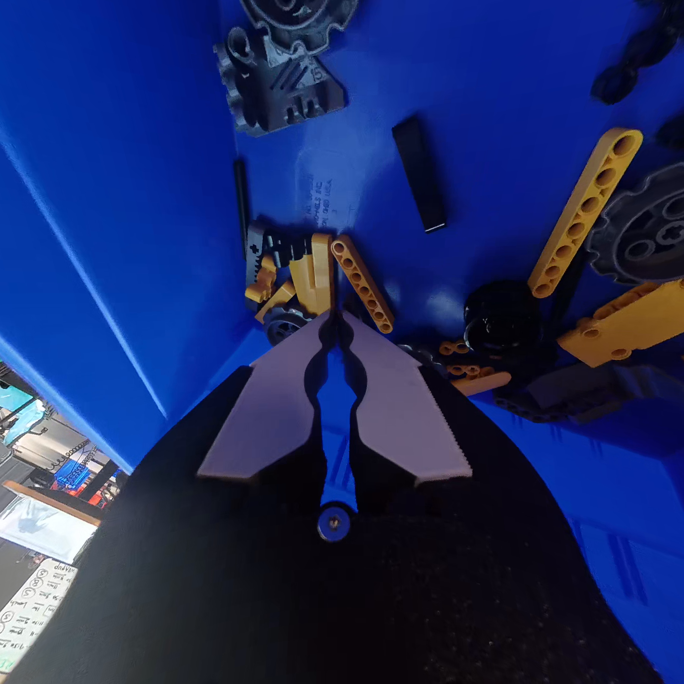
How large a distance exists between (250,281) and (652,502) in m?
0.248

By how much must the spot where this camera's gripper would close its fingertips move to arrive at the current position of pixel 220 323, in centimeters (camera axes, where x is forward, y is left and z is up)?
(0.4, 6.6, -0.4)

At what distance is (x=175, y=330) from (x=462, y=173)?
131 mm

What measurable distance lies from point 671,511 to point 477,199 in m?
0.194

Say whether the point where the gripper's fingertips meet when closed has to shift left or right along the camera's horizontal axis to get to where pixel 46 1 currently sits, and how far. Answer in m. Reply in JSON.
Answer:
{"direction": "left", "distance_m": 0.060}

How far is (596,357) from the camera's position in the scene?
128 mm

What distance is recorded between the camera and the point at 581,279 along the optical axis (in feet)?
0.380

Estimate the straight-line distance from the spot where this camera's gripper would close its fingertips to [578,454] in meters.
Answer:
0.159

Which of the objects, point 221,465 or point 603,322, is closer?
point 221,465

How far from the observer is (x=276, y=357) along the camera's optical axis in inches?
3.96

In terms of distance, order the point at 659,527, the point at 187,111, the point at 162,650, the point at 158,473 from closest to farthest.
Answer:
the point at 162,650
the point at 158,473
the point at 187,111
the point at 659,527

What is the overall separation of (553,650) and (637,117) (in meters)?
0.128

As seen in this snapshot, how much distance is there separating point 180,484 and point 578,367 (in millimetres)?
171

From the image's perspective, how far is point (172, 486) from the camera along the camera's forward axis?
0.202ft

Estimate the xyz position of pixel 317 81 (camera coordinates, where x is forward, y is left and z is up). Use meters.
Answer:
(0.096, 0.008, 0.087)

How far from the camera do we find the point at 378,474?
0.231 ft

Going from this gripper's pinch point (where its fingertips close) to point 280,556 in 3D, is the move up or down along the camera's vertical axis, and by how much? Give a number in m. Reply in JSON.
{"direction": "down", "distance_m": 0.050}

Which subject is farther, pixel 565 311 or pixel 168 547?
pixel 565 311

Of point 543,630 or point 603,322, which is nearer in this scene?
point 543,630

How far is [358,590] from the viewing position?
44 millimetres

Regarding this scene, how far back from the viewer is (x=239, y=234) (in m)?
0.143

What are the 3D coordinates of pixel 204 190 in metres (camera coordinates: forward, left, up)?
(0.113, 0.054, 0.060)

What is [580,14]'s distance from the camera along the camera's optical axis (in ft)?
0.240

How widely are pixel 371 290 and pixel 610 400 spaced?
0.127 meters

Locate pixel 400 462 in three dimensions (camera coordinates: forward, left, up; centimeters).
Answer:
(6.7, -1.4, -2.8)

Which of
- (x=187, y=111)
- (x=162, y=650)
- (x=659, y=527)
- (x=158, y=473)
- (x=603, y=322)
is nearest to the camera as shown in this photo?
(x=162, y=650)

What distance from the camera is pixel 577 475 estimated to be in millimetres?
160
